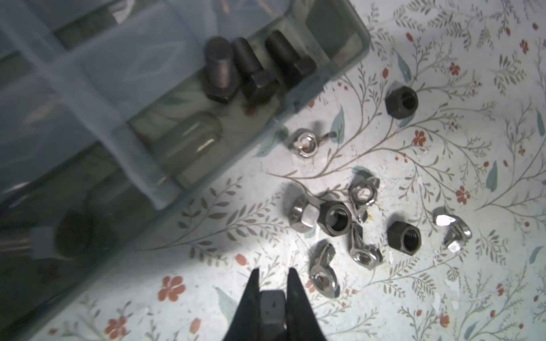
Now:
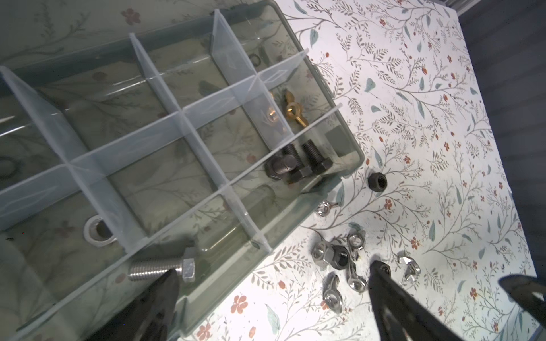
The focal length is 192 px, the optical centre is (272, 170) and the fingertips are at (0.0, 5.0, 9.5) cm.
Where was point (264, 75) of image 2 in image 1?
out of view
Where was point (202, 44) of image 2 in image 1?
out of view
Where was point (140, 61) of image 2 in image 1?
out of view
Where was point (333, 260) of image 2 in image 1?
[324, 223]
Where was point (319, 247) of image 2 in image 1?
[299, 204]
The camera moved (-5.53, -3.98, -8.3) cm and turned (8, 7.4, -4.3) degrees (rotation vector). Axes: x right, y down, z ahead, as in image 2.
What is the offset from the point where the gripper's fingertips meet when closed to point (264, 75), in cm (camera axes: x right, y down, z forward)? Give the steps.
Same point in image 1: out of view, so can't triangulate
Depth ≈ 18.1 cm
Right of the camera ≈ -0.8 cm
Down from the camera ≈ -8.4 cm
Offset = (right, down, depth) − fingertips = (-0.8, -8.4, 18.1) − (0.0, 5.0, 9.5) = (-0.8, -13.4, 8.6) cm
Between the fingers? no
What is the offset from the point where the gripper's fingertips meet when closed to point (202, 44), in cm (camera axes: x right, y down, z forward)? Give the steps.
Same point in image 1: out of view, so can't triangulate
Depth ≈ 20.7 cm
Right of the camera ≈ -7.6 cm
Down from the camera ≈ -12.7 cm
Offset = (right, down, depth) − fingertips = (-7.6, -12.7, 20.7) − (0.0, 5.0, 9.5) = (-7.6, -17.7, 11.2) cm
Between the fingers? no
